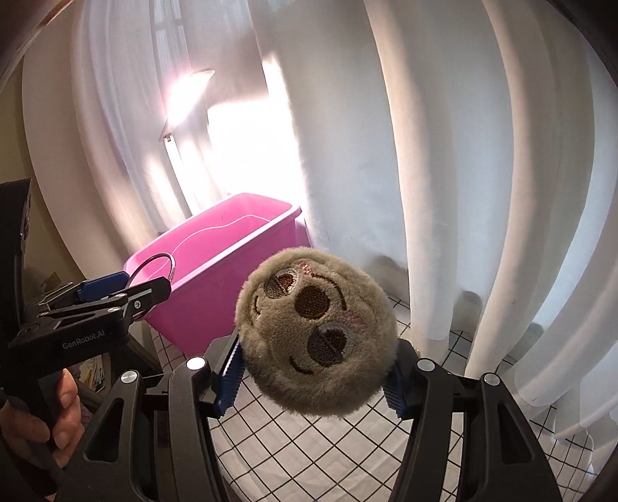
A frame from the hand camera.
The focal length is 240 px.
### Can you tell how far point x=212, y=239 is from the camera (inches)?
21.6 inches.

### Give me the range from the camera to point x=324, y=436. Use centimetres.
27.1 centimetres.

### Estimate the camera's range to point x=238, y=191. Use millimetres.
557 millimetres.

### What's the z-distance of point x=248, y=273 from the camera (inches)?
15.4 inches.

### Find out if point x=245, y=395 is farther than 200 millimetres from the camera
Yes.

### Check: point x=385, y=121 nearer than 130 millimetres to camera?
No.

